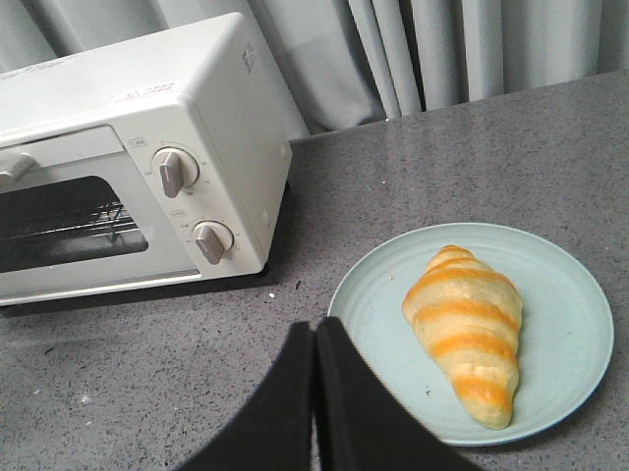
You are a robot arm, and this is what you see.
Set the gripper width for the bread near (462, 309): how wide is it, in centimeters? 7.7 cm.
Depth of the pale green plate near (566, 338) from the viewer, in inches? 13.6 in.
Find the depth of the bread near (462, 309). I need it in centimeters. 33.7 cm.
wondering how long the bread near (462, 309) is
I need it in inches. 4.5 in.
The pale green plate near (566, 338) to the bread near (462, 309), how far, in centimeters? 7.9 cm.
